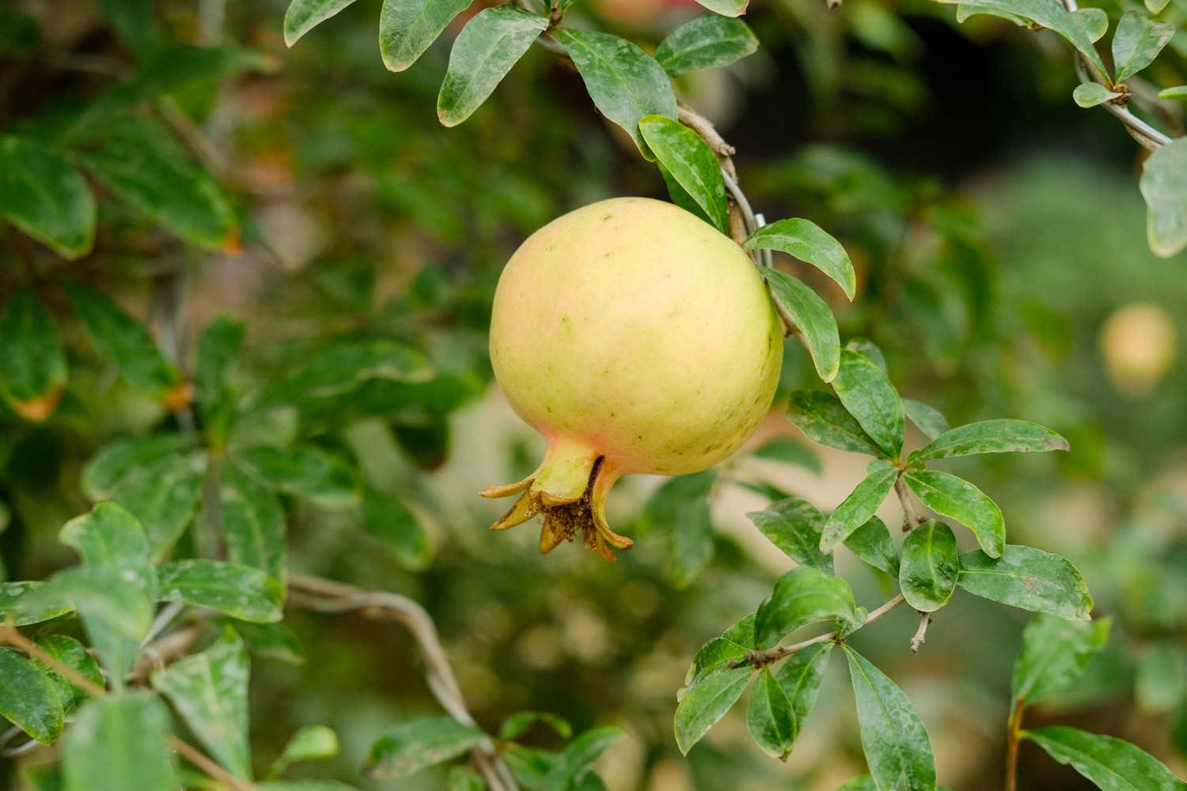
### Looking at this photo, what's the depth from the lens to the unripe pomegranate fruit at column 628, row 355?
Around 34.8 centimeters.

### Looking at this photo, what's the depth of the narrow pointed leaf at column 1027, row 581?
Around 36.0 centimeters.

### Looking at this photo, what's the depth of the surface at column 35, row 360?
Around 50.1 centimeters.

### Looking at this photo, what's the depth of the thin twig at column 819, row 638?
Around 36.4 centimeters.

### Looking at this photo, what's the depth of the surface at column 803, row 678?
Around 36.4 centimeters.

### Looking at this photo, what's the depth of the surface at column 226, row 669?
Around 32.9 centimeters.

